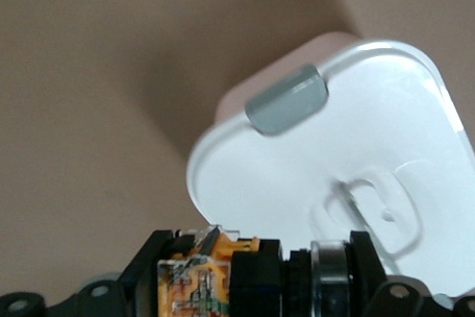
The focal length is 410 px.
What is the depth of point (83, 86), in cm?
44.2
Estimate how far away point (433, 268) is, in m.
0.426
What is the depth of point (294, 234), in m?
0.374
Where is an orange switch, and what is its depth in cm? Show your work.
Position in the image: (199, 300)
Opposite edges: (158, 278), (229, 301)
Size in pixels = sqrt((229 - 158)^2 + (301 - 278)^2) = 75 px
Actual size: about 2.5 cm
Distance = focal length * actual size / size in pixels = 410 * 2.5 / 75 = 13.7 cm
